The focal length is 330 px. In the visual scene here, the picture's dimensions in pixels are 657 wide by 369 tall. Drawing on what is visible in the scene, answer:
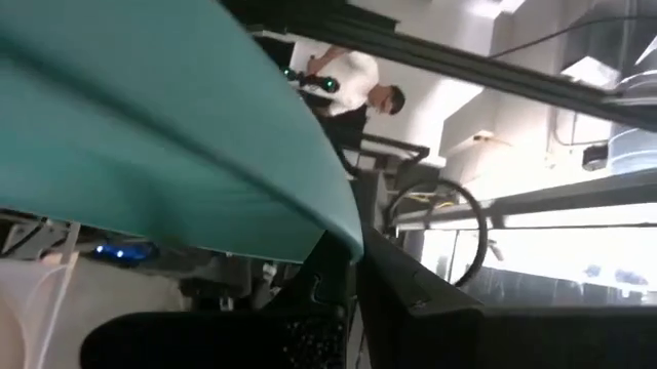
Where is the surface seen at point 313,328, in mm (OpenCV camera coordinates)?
(-1, 15, 34)

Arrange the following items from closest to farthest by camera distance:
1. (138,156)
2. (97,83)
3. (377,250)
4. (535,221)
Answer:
(97,83) → (377,250) → (138,156) → (535,221)

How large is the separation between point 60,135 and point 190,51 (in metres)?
0.114

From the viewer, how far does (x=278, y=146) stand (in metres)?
0.075

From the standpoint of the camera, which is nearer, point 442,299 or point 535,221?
point 442,299

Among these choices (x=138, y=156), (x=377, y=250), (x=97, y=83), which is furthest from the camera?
(x=138, y=156)

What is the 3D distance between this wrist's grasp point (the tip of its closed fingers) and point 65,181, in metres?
0.143

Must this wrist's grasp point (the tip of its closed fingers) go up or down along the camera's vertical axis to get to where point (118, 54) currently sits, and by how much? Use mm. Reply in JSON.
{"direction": "up", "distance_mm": 41}

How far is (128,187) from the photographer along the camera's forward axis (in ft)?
0.528

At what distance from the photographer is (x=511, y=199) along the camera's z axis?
5.979ft

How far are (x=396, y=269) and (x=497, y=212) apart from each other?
2150 mm

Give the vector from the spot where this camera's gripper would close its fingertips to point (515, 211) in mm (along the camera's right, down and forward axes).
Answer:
(1011, 149, 1684)

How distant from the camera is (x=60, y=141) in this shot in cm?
14.4

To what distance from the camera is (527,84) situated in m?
0.558

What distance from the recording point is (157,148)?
152mm

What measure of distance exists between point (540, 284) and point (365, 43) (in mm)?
1969

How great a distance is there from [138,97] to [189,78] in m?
0.012

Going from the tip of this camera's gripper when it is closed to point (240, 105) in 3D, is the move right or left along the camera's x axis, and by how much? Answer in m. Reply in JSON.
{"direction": "left", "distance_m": 0.029}

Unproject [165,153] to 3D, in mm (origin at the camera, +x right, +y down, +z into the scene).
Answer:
(-74, -13, 154)

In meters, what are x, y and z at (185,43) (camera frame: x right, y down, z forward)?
(-0.029, -0.028, 0.068)

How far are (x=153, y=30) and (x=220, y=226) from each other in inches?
4.54

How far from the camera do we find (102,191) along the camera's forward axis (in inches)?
6.31

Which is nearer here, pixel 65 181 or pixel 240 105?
pixel 240 105

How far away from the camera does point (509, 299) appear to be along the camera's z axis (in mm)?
2123

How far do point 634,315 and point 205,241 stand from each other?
163 millimetres

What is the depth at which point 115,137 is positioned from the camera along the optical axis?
14.7 cm
